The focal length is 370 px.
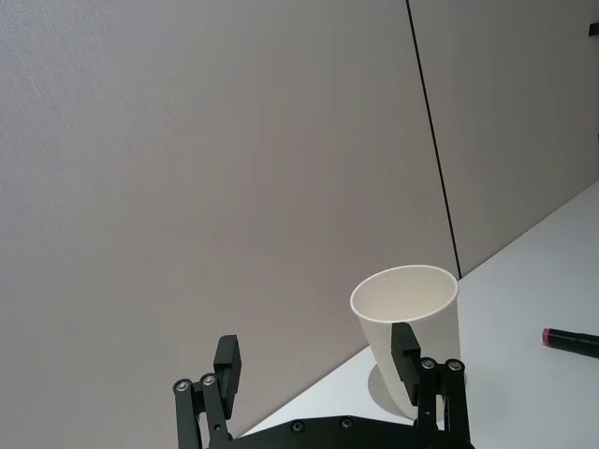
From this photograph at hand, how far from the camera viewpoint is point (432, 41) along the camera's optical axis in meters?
0.430

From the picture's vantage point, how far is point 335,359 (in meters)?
0.398

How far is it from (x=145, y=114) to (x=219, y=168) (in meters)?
0.071

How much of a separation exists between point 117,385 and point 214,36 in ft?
0.962

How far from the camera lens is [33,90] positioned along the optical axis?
0.809ft

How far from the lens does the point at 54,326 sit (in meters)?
0.264

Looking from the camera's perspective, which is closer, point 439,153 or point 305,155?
point 305,155

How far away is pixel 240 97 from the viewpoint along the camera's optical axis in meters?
0.320

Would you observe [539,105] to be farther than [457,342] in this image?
Yes

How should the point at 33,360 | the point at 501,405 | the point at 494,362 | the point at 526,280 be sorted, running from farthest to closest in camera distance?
the point at 526,280
the point at 494,362
the point at 501,405
the point at 33,360

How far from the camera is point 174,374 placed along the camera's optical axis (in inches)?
12.28

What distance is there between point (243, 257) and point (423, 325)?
6.38 inches

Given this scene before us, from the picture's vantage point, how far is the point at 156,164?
29.1cm

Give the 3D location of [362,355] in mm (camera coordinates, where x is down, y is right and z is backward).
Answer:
(152, 68, -408)

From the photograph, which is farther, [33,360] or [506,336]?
[506,336]

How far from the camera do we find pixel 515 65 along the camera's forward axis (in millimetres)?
508

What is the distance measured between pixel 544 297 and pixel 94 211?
1.499 feet

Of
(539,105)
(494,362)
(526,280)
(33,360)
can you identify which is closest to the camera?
(33,360)

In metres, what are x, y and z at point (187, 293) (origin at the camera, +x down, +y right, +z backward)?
(0.063, -0.096, -0.311)

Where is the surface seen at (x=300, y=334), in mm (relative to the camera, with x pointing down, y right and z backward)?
(117, 0, -373)

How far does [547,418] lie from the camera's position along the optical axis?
283 millimetres

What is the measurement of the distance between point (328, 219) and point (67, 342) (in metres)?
0.245

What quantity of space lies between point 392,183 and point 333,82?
130mm
